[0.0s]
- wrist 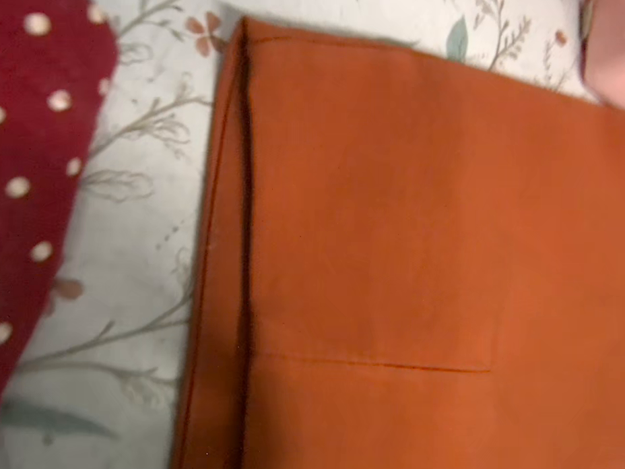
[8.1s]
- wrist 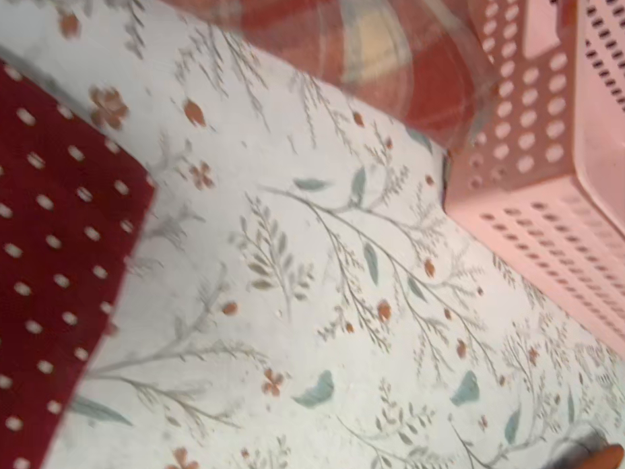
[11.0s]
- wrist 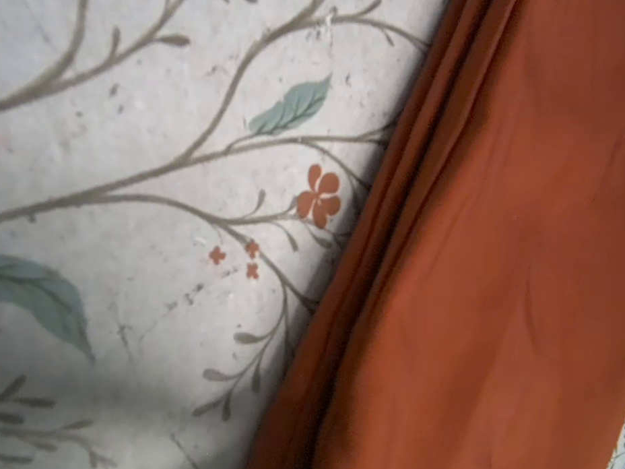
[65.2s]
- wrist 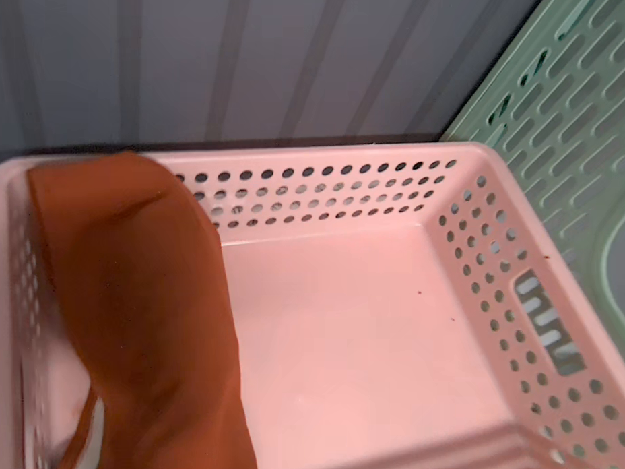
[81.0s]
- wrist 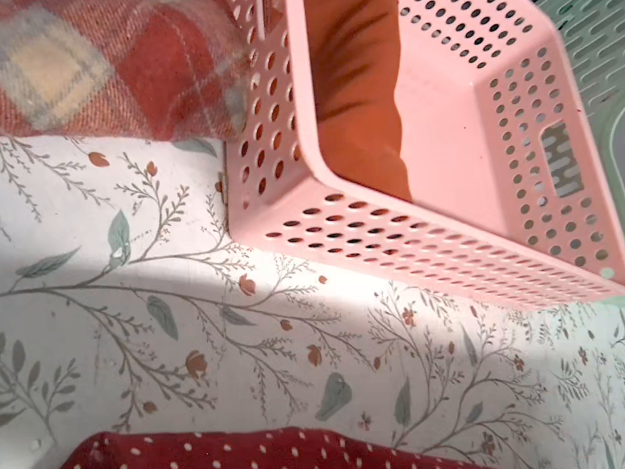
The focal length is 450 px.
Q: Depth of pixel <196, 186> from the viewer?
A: about 0.246 metres
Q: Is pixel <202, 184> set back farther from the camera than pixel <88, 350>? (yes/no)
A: yes
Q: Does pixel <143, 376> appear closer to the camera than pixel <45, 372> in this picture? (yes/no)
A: no
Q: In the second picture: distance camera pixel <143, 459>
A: about 0.155 metres
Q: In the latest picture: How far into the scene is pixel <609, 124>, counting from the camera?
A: about 0.445 metres
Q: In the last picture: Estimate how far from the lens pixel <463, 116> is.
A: about 0.490 metres
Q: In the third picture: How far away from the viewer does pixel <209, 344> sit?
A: about 0.098 metres
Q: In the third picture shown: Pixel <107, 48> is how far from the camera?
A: about 0.082 metres
